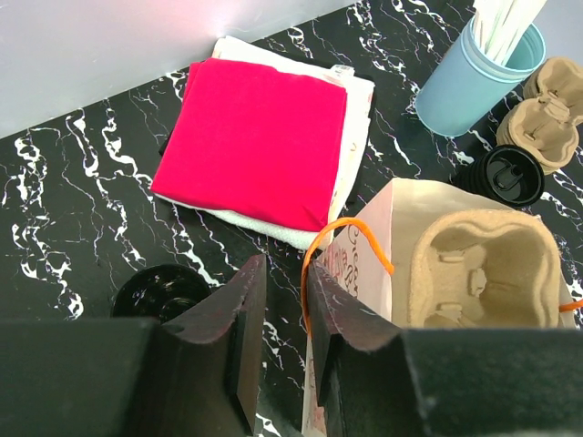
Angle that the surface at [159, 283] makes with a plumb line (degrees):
10
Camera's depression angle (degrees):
70
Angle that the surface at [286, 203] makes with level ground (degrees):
13
